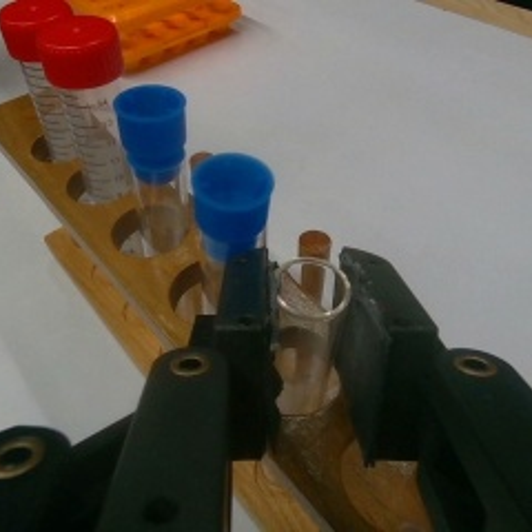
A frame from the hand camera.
How far is the blue cap seen at x=147, y=105 from me, looking through this camera? [centimeters] Reply in plain English. -> About 11.1 cm from the camera.
Would a 3 cm slot accommodate the blue cap seen at x=147, y=105 widthwise? -> yep
Please tell me how long the blue cap seen at x=147, y=105 is. [centimeters] Reply in plain English. -> Roughly 2.2 cm.
